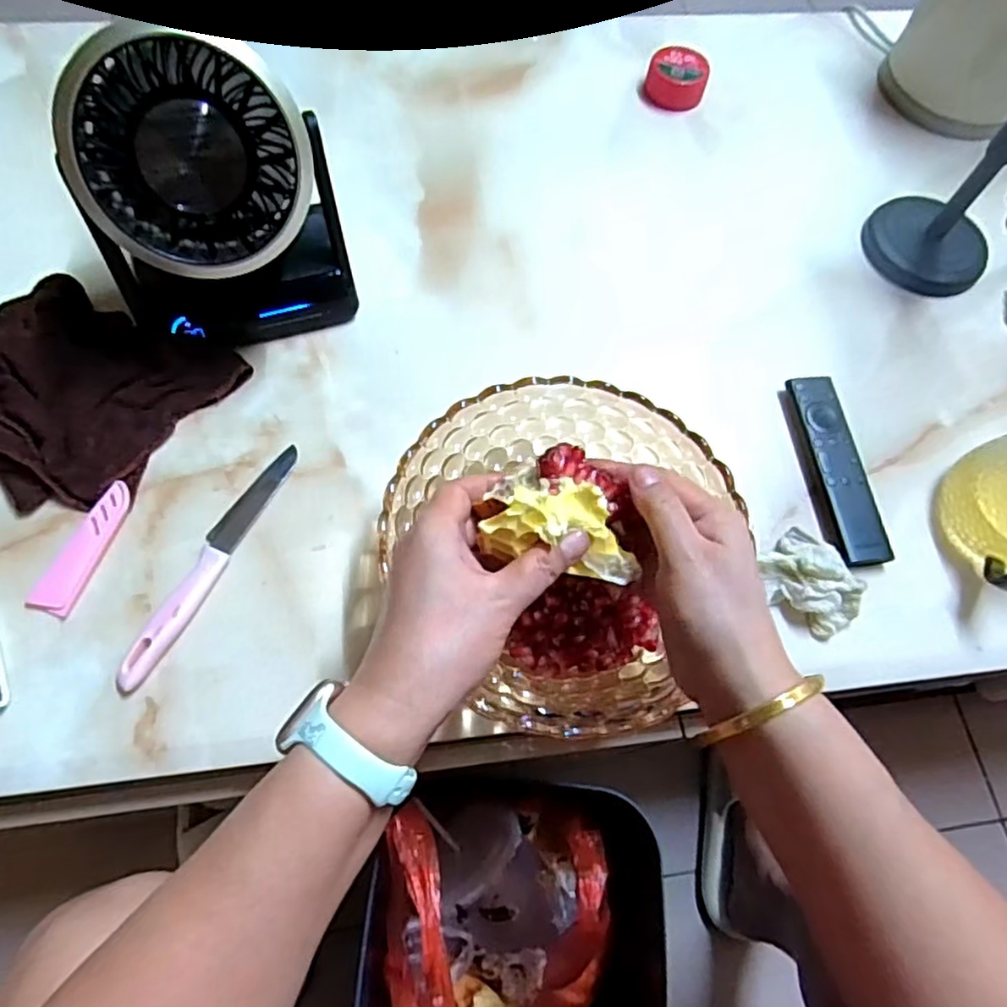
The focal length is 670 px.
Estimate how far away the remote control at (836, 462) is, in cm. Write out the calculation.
Edges: (802, 378), (866, 567)
Real size parallel to the image plane ≈ 15.4 cm
Size in the image = √((866 − 802)² + (567 − 378)²) = 200 px
Distance = focal length × real size / size in the image = 670 × 15.4 / 200 = 51.6 cm
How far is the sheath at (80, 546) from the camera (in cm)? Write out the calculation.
Edges: (127, 485), (37, 610)
Real size parallel to the image plane ≈ 10.6 cm
Size in the image = √((127 − 37)² + (610 − 485)²) = 154 px
Distance = focal length × real size / size in the image = 670 × 10.6 / 154 = 46.1 cm
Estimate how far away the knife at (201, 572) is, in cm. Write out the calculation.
Edges: (289, 446), (122, 696)
Real size parallel to the image plane ≈ 20.8 cm
Size in the image = √((289 − 122)² + (696 − 446)²) = 301 px
Distance = focal length × real size / size in the image = 670 × 20.8 / 301 = 46.3 cm
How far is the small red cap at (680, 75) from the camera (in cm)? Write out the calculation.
Edges: (643, 79), (708, 79)
Real size parallel to the image plane ≈ 6.7 cm
Size in the image = 708 − 643 = 65 px
Distance = focal length × real size / size in the image = 670 × 6.7 / 65 = 69.1 cm
